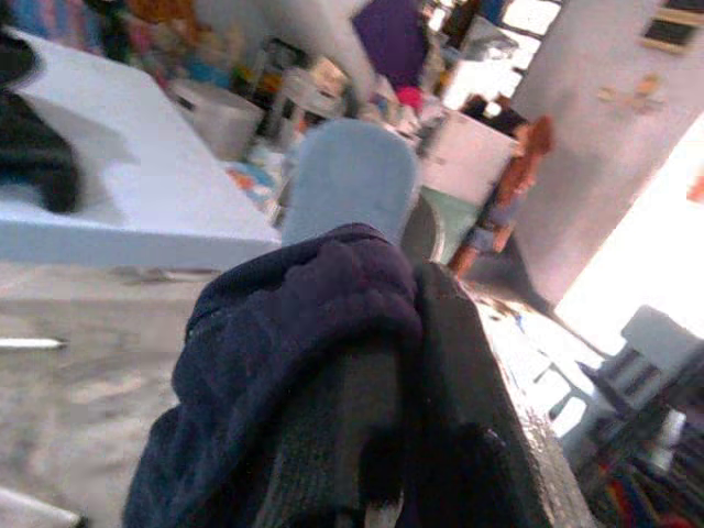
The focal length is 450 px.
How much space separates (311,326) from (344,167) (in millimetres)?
986

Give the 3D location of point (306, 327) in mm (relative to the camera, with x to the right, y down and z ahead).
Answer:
(-6, 10, 65)

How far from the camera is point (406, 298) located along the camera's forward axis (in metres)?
0.073

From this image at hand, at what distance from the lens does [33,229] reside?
0.369 meters

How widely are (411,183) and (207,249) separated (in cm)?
65.7

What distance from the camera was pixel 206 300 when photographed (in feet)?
0.345

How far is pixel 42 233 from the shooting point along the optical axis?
372mm

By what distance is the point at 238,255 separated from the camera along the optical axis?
0.502m

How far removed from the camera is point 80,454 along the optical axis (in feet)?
3.054

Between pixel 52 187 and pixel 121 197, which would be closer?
pixel 52 187

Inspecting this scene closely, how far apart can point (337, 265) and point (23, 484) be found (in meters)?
1.080

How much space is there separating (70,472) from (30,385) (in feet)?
0.803

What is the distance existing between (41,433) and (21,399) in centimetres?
10.1

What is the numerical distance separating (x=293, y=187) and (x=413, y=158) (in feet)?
0.938

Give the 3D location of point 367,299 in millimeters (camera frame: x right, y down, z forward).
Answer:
(3, 6, 68)

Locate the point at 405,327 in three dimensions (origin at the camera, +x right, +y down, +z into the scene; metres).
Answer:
(0.008, 0.010, 0.067)

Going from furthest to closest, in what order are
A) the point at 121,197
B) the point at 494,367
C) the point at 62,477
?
1. the point at 62,477
2. the point at 121,197
3. the point at 494,367

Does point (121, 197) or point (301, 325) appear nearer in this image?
point (301, 325)

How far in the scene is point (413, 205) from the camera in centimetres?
104.0

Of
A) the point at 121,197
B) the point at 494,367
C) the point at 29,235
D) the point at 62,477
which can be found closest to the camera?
the point at 494,367

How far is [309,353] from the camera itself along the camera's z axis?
0.062 metres

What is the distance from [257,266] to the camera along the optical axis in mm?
101
